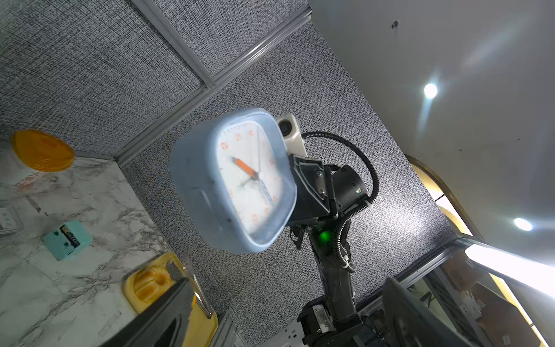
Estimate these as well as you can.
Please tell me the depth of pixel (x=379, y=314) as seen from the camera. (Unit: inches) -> 28.7
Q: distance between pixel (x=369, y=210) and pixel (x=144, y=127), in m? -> 0.926
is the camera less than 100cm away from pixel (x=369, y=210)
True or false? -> True
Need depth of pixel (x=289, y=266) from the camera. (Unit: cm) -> 78.4
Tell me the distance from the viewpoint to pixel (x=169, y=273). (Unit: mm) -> 640
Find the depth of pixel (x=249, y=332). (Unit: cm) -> 78.2
